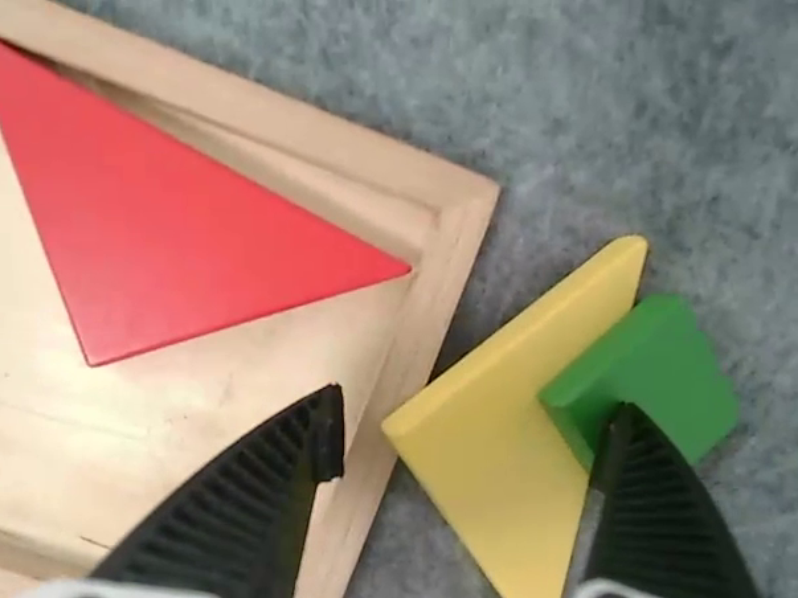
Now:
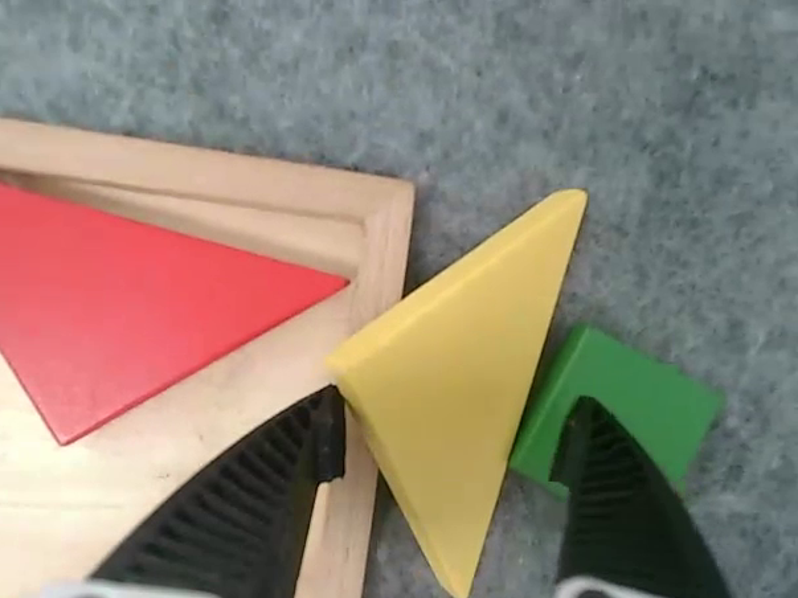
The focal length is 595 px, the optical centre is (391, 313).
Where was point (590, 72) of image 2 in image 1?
[737, 65]
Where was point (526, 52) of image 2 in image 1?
[671, 39]
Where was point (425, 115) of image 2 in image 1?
[558, 103]
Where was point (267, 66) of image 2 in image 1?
[399, 40]
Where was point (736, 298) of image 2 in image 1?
out of view
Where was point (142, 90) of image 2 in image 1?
[269, 59]
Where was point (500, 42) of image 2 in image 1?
[646, 27]
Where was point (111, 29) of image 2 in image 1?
out of view
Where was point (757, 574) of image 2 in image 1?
out of view
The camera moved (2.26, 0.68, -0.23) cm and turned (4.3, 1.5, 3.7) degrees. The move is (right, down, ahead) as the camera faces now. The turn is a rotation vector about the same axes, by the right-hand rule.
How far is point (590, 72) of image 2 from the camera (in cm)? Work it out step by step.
In image 1: (737, 65)
Lens distortion: small
Without the rotation = (737, 65) rotated by (-4.3, -1.5, -3.7) degrees = (692, 99)
Parallax in x = 692 - 590 = 102 px
Pixels from centre = 692 - 391 = 301 px
Depth = (focal length · move right - pixels from centre · move ahead) / parallax = (595 · 2.26 - 301 · (-0.23)) / 102 = (1344.7 - (-69.23)) / 102 = 1413.93 / 102 = 13.9 cm
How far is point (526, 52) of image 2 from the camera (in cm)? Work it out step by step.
In image 1: (671, 39)
Lens distortion: small
Without the rotation = (671, 39) rotated by (-4.3, -1.5, -3.7) degrees = (628, 78)
Parallax in x = 628 - 526 = 102 px
Pixels from centre = 628 - 391 = 237 px
Depth = (focal length · move right - pixels from centre · move ahead) / parallax = (595 · 2.26 - 237 · (-0.23)) / 102 = (1344.7 - (-54.51)) / 102 = 1399.21 / 102 = 13.7 cm
